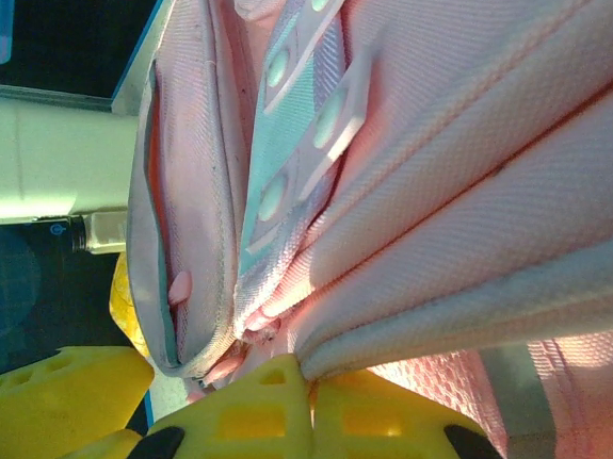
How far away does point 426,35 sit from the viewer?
78 mm

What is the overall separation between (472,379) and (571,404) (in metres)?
0.021

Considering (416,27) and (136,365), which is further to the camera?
(136,365)

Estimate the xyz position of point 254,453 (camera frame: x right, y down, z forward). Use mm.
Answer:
(-7, 32, 59)

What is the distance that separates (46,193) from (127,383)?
37.3 centimetres

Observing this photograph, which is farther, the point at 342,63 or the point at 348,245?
the point at 342,63

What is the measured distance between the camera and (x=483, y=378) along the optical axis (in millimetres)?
99

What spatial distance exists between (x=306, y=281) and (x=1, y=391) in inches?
4.80

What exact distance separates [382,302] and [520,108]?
36mm

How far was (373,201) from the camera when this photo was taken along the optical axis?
0.074m

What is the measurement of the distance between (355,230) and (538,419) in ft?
0.206

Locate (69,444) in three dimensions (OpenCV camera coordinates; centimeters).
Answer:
(-8.3, 7.6, 14.6)

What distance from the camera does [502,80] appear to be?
55 mm

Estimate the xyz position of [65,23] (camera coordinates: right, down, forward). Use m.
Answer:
(-0.322, -0.275, 0.550)

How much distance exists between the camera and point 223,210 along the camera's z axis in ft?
0.564

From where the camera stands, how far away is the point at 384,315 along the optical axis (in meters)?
0.070

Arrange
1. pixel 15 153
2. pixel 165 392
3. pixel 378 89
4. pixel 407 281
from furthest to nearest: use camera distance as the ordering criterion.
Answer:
pixel 165 392, pixel 15 153, pixel 378 89, pixel 407 281

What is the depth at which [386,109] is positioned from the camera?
0.083 m

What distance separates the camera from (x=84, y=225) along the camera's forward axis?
0.468m

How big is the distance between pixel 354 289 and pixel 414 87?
39 mm

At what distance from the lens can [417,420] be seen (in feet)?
0.214

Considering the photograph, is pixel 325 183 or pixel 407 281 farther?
pixel 325 183

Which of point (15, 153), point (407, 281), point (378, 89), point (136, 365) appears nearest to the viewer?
point (407, 281)
